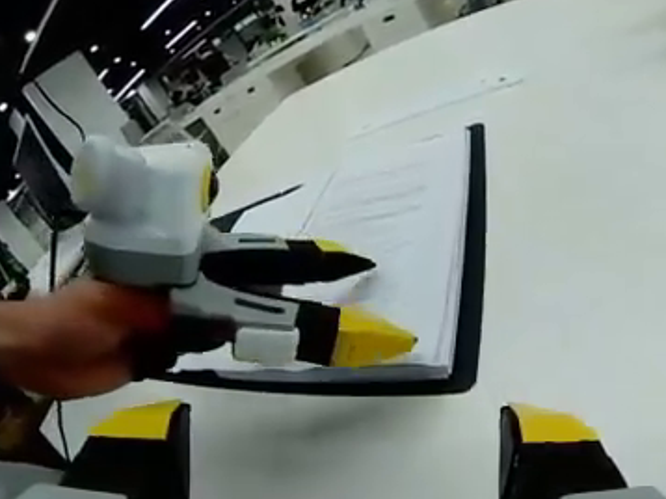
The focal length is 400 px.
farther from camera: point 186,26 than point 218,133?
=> Yep
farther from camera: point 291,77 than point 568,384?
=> Yep
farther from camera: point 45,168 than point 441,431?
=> Yep
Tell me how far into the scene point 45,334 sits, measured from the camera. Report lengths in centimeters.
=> About 17.5 centimetres
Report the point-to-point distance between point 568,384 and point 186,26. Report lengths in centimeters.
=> About 613.1 centimetres
